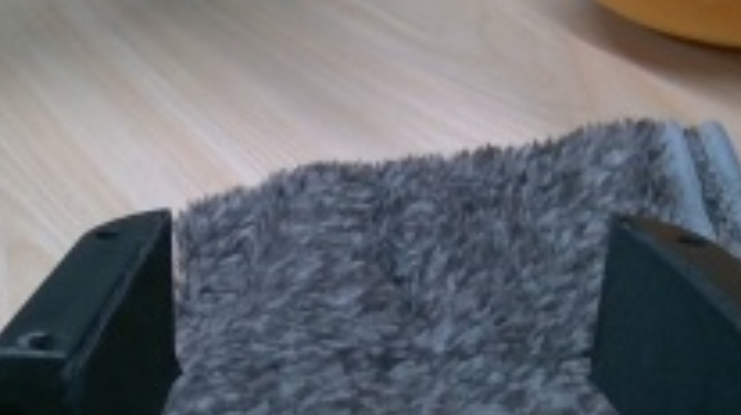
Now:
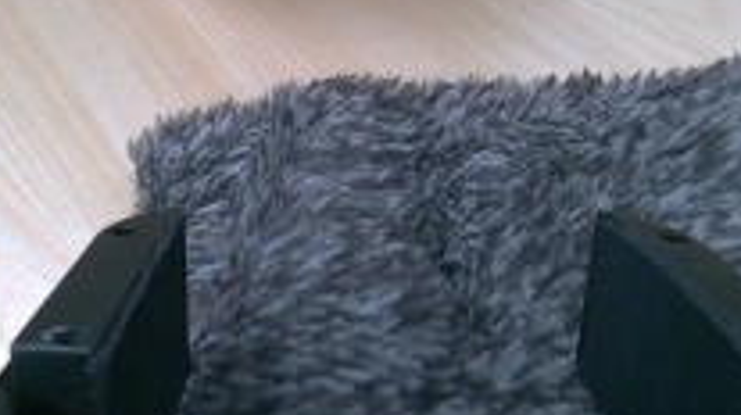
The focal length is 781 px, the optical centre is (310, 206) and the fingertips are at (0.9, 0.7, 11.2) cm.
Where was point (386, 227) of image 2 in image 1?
[351, 252]
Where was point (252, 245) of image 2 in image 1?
[260, 269]
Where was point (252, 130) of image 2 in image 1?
[256, 205]
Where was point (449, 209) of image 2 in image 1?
[396, 241]
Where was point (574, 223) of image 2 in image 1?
[481, 240]
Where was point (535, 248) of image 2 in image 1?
[455, 260]
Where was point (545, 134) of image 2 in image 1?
[461, 187]
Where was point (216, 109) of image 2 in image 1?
[230, 192]
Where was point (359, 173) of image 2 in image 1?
[332, 221]
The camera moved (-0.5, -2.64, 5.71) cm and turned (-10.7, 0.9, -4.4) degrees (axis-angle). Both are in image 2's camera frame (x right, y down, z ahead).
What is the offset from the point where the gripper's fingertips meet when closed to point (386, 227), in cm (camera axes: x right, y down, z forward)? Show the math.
In image 1: (351, 252)
Lens distortion: small
Corrected for the turn = (351, 252) rotated by (10.7, -0.9, 4.4) degrees = (341, 108)
Shift in y = 108 - 227 = -119 px
Pixels from centre = 108 - 206 = -98 px
Depth = (focal length * move down - pixels from centre * move ahead) / shift = (781 * (-2.64) - (-98) * 5.71) / (-119) = (-2061.84 - (-559.58)) / (-119) = -1502.26 / (-119) = 12.6 cm
Right of the camera = (x - centre x) * depth / focal length = (386 - 310) * 12.6 / 781 = 1.2 cm
Down from the camera = (y - centre y) * depth / focal length = (227 - 206) * 12.6 / 781 = 0.3 cm
From the fingertips = (right, down, depth) - fingertips = (1.2, 0.3, 12.6) - (0.9, 0.7, 11.2) = (0.3, -0.4, 1.4) cm
If I closed now, would that point be between the fingertips? maybe
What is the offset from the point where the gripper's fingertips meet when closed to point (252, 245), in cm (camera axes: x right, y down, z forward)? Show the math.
In image 1: (260, 269)
Lens distortion: small
Corrected for the turn = (260, 269) rotated by (10.7, -0.9, 4.4) degrees = (248, 118)
Shift in y = 118 - 245 = -127 px
Pixels from centre = 118 - 206 = -88 px
Depth = (focal length * move down - pixels from centre * move ahead) / shift = (781 * (-2.64) - (-88) * 5.71) / (-127) = (-2061.84 - (-502.48)) / (-127) = -1559.36 / (-127) = 12.3 cm
Right of the camera = (x - centre x) * depth / focal length = (252 - 310) * 12.3 / 781 = -0.9 cm
Down from the camera = (y - centre y) * depth / focal length = (245 - 206) * 12.3 / 781 = 0.6 cm
From the fingertips = (right, down, depth) - fingertips = (-0.9, 0.6, 12.3) - (0.9, 0.7, 11.2) = (-1.8, -0.1, 1.1) cm
If I closed now, would that point be between the fingertips? maybe
